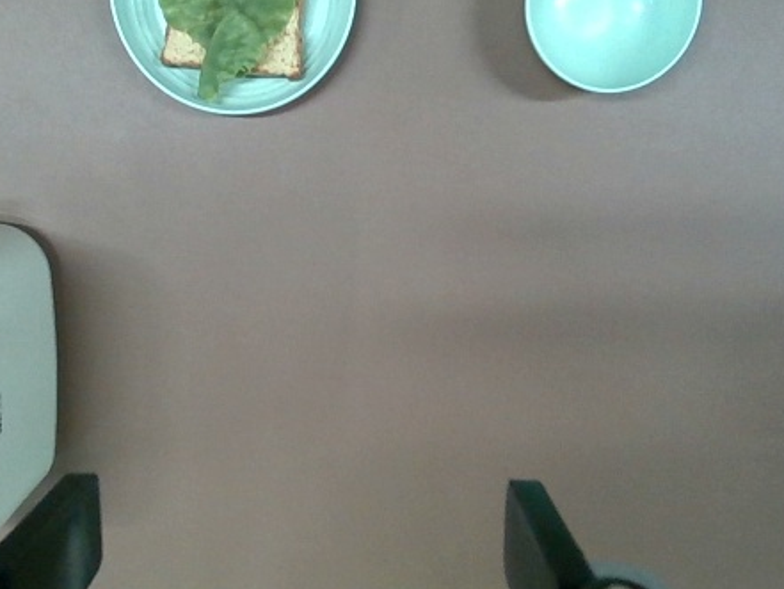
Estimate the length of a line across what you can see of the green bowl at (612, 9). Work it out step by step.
Actual size ≈ 13.5 cm
Edge pixels: (525, 0), (701, 0)
Apparent size = 701 − 525 = 176 px
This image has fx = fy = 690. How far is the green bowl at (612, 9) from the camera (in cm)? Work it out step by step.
Depth = focal length × actual size ÷ apparent size = 690 × 13.5 ÷ 176 = 52.9 cm
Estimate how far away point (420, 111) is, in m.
0.592
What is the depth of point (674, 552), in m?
0.660
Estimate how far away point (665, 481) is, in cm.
64.7
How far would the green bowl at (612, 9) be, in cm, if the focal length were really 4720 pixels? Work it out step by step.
Depth = focal length × actual size ÷ apparent size = 4720 × 13.5 ÷ 176 = 362.0 cm
